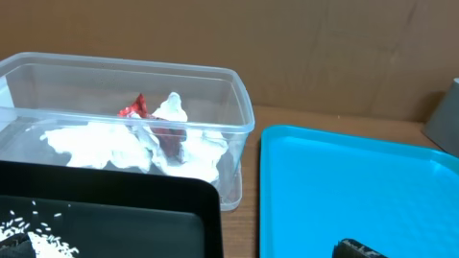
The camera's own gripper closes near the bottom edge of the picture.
Looking through the camera, the black tray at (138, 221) is about 325 millimetres away.
Measured left/right from the fingertips, the black tray sits 48 millimetres left.
